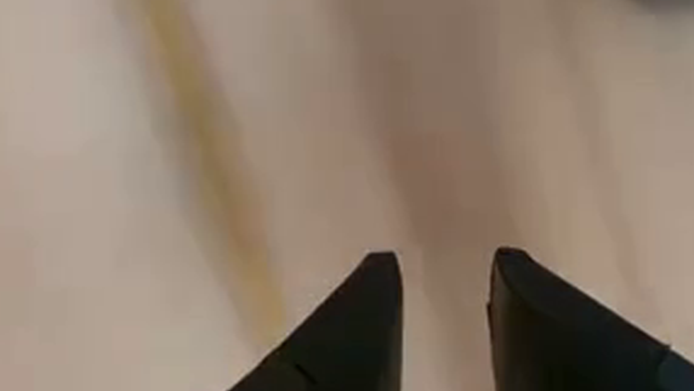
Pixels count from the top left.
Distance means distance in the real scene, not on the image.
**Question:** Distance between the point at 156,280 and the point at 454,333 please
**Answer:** about 71 millimetres

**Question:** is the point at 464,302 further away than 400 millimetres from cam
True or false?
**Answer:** false

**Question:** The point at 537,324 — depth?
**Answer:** about 83 millimetres

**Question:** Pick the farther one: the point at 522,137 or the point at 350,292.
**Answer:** the point at 522,137

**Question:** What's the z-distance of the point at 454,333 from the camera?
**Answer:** about 188 millimetres

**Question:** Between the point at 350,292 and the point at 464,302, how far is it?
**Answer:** about 101 millimetres

